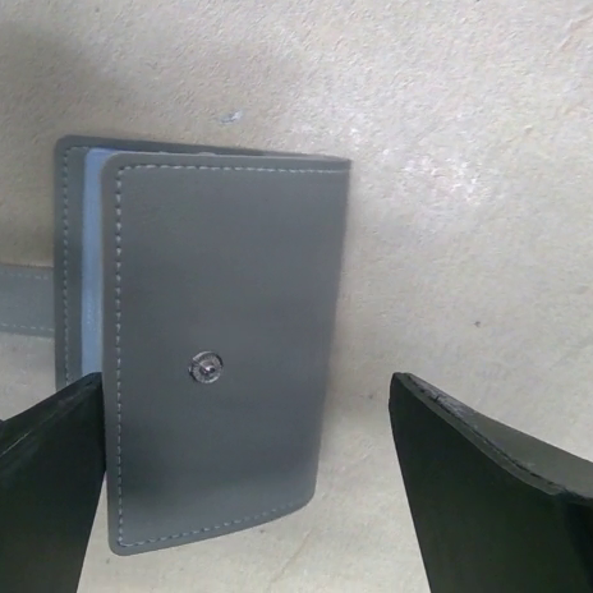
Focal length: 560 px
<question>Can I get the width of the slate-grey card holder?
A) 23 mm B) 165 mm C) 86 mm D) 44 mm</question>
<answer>C</answer>
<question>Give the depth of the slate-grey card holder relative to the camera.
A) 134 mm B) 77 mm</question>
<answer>A</answer>
